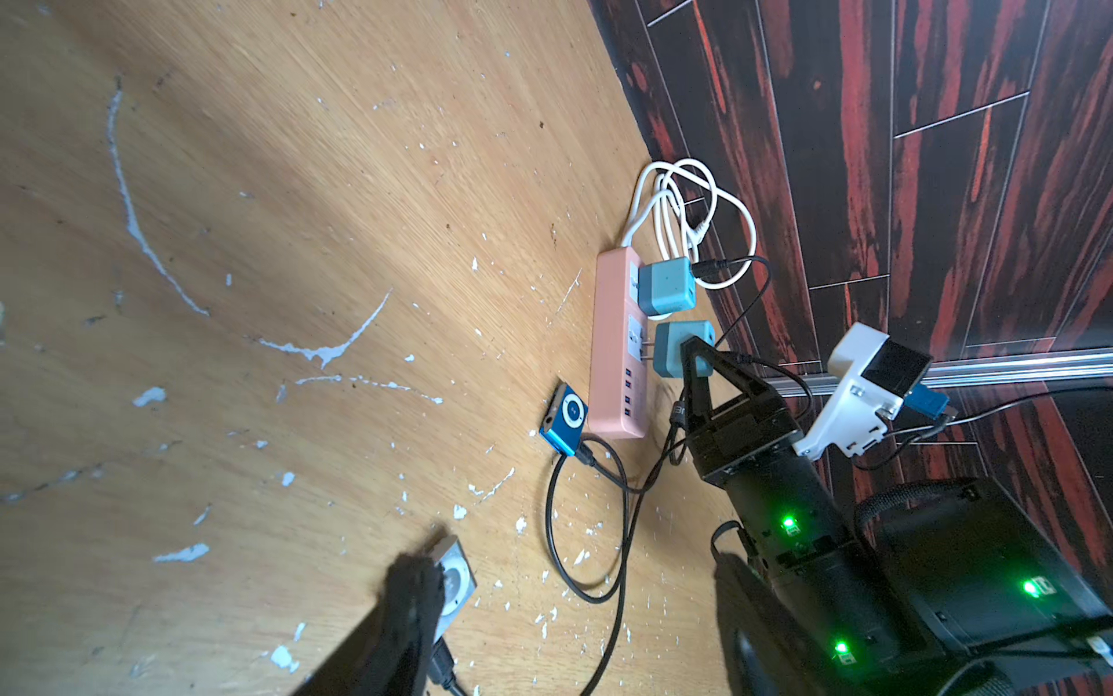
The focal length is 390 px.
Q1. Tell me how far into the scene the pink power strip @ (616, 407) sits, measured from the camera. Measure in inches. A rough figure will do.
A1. Around 12 in

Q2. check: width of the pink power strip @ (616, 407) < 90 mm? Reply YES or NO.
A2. YES

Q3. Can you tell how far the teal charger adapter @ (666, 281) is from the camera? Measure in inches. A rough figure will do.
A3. Around 13 in

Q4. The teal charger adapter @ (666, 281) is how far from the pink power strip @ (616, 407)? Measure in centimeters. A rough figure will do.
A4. Around 11 cm

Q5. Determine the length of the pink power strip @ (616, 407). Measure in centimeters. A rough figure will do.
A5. Around 15 cm

